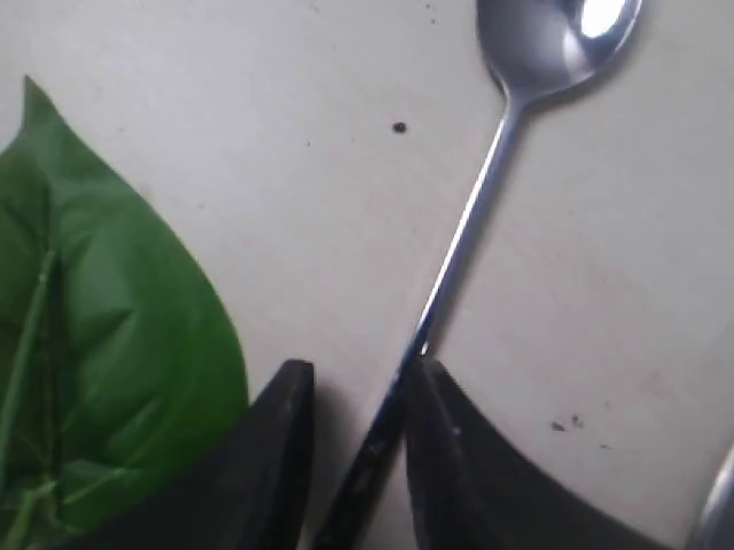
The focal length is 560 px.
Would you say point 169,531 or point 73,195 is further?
point 73,195

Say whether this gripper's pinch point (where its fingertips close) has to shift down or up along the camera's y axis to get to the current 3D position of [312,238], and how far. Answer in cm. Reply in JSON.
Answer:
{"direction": "up", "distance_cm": 3.5}

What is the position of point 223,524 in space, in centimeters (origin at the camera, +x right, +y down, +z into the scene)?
(-1.6, 3.0, 6.3)

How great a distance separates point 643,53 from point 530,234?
0.173ft

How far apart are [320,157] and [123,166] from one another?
45 mm

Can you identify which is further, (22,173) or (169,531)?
(22,173)

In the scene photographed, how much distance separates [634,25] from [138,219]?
12.4 cm

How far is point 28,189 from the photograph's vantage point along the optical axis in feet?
0.402

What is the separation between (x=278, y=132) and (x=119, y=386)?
6.5cm

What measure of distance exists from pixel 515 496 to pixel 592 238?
7.5 centimetres

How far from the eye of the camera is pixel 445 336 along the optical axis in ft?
0.411

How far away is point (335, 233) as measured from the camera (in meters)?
0.129

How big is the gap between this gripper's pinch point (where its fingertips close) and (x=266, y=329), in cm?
2.6

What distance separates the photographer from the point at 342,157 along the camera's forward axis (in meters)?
0.131

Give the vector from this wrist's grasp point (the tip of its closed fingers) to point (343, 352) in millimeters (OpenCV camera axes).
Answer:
(-4, -9, 4)

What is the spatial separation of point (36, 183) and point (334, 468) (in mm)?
89

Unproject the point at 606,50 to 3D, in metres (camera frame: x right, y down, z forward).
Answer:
(0.055, -0.046, 0.131)

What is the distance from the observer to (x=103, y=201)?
12.5 centimetres

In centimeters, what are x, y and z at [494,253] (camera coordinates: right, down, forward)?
(2.9, 0.1, 12.9)

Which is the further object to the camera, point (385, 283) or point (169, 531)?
point (385, 283)

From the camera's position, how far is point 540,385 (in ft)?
0.407

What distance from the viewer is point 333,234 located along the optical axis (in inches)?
5.06

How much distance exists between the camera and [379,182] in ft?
0.429

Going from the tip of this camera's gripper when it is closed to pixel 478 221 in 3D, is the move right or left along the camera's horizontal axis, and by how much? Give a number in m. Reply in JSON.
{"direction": "right", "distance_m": 0.027}

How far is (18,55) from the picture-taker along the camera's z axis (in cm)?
13.4
